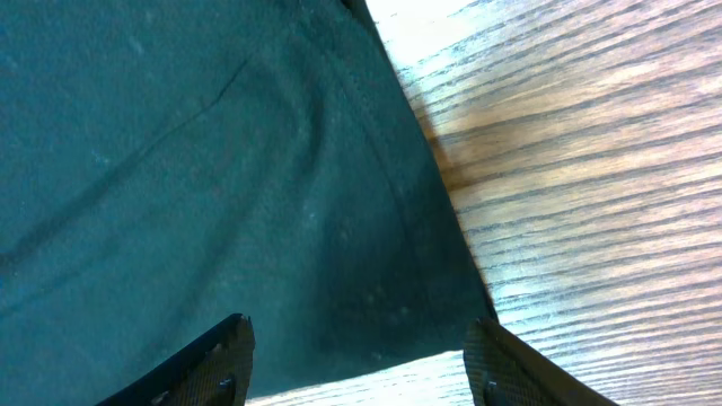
> Depth of the black fabric @ (221, 181) from the viewer in meters?
0.148 meters
> Relative to the gripper's current aim, how far over and up or down is the black fabric @ (221, 181) in meters?
0.056 meters to the left and 0.017 meters up
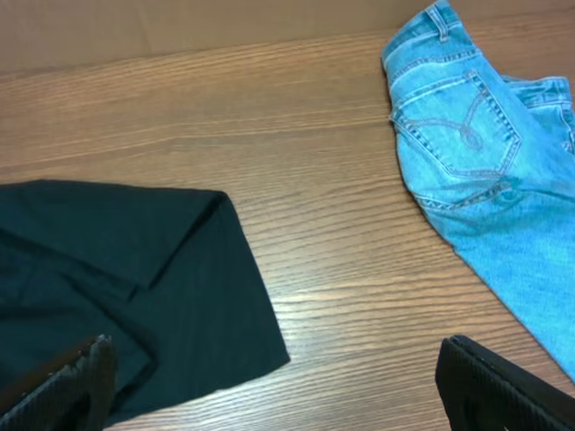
> Depth of the jeans @ (557, 240) from the viewer in meters?
0.414 meters
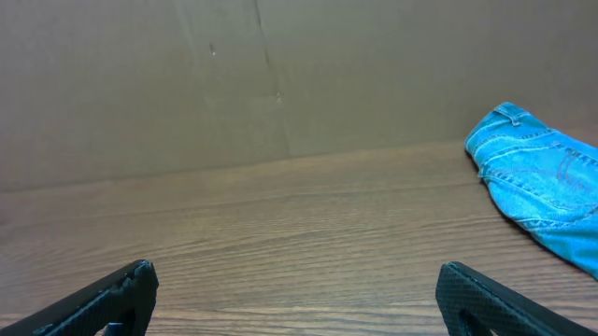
> Depth of the sky-blue garment @ (536, 164) from the viewer in meters?
0.402 meters
